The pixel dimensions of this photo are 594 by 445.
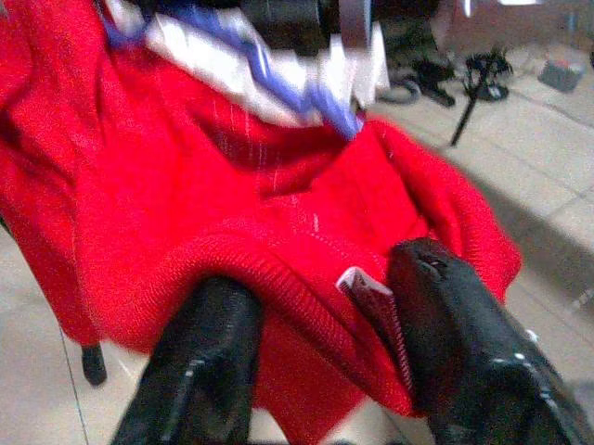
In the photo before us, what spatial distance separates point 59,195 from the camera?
0.178 meters

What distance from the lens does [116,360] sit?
32.27 inches

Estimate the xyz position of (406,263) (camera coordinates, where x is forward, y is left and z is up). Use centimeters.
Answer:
(8.3, -2.3, -0.9)

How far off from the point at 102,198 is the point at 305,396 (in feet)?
0.339

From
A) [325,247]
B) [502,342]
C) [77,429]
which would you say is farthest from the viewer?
[77,429]

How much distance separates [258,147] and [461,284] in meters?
0.114

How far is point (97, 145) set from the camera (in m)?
0.161

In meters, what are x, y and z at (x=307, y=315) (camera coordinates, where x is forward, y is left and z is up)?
(0.075, -0.001, -0.019)

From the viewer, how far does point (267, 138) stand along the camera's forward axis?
0.159 metres

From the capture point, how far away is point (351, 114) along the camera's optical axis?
146 mm

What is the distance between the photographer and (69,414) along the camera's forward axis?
75.1cm

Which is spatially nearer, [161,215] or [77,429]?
[161,215]

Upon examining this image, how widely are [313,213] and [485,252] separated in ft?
0.166

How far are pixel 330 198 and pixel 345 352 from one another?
0.194 ft

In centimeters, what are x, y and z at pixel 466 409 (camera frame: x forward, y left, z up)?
(6.0, -2.7, -3.1)

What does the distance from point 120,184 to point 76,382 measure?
0.838 meters

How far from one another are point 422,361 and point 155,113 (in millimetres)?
154

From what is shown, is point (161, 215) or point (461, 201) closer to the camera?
point (461, 201)

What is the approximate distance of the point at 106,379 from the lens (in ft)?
2.609

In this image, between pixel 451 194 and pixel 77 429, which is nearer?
pixel 451 194

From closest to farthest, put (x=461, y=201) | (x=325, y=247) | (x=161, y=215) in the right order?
(x=325, y=247)
(x=461, y=201)
(x=161, y=215)

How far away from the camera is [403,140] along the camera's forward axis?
0.129 meters

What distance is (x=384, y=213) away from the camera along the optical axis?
0.119m
